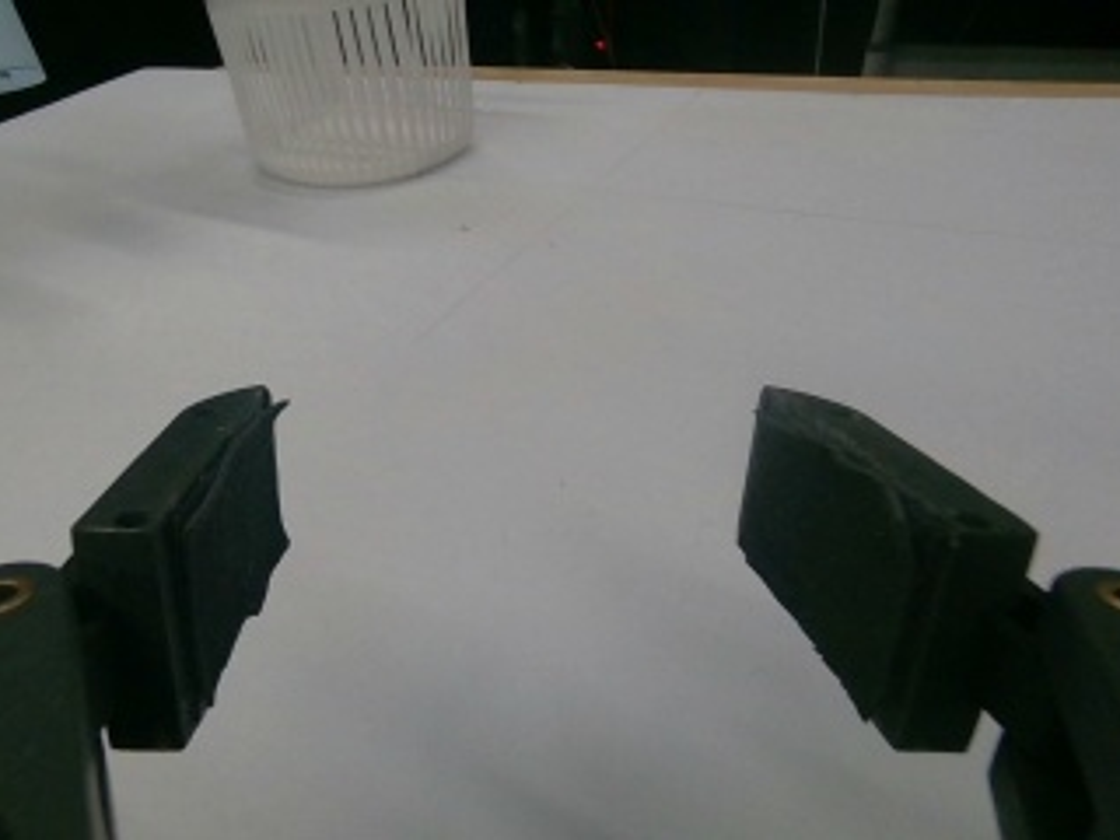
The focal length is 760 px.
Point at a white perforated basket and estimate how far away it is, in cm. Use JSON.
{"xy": [351, 71], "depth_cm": 33.4}
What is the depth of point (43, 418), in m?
0.25
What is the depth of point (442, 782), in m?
0.14
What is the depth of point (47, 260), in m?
0.36
